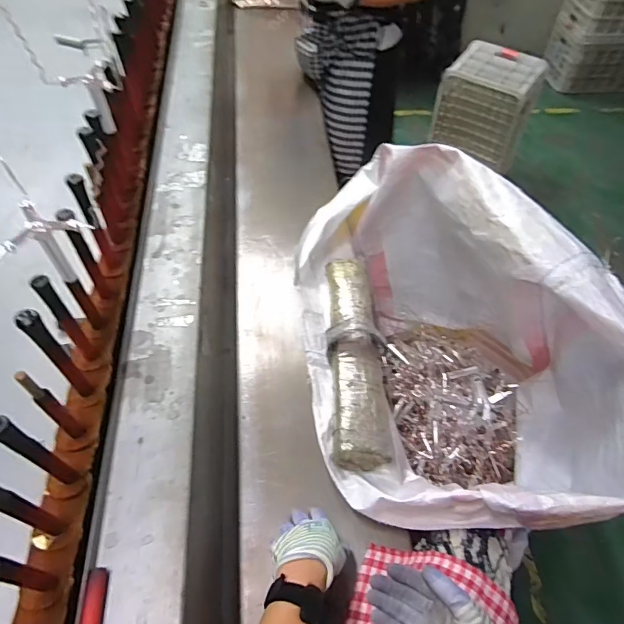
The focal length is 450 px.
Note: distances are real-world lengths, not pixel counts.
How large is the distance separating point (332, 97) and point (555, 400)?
42.47 inches

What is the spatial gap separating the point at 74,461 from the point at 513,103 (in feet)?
6.69

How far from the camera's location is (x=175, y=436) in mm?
542

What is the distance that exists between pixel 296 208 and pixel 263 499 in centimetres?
69.0

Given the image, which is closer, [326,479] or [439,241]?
[326,479]

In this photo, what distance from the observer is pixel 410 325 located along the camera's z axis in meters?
1.25

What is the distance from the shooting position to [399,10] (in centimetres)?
129.6

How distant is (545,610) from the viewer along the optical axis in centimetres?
113.3

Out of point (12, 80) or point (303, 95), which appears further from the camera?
point (303, 95)

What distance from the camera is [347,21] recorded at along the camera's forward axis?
1314 mm

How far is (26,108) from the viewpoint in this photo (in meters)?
0.87

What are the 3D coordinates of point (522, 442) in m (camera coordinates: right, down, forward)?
(0.479, 0.299, 0.974)

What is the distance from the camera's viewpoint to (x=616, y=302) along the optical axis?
0.64 m

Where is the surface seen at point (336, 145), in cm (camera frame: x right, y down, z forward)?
(8.3, -51.9, 149.4)

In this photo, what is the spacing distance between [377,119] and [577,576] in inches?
57.55

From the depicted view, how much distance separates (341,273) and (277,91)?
0.86 m

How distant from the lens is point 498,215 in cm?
75.5

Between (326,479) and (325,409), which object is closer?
(326,479)

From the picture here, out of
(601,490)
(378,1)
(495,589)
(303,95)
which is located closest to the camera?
(495,589)

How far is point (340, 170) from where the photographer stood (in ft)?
4.95

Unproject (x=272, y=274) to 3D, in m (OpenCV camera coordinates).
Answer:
(-0.081, -0.073, 0.965)

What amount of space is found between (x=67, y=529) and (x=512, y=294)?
0.76m

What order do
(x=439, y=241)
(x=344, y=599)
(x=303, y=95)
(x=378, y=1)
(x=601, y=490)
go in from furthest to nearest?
(x=303, y=95)
(x=378, y=1)
(x=439, y=241)
(x=601, y=490)
(x=344, y=599)
